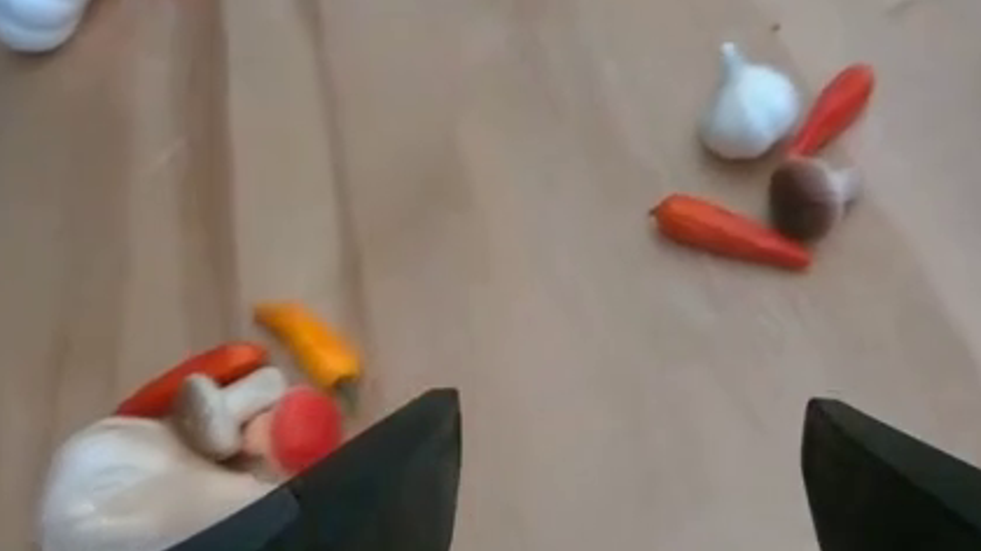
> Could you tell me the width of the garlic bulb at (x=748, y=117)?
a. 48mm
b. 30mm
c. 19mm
b. 30mm
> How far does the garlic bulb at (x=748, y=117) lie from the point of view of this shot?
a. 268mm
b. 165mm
a. 268mm
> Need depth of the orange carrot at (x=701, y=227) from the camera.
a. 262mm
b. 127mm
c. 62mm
a. 262mm
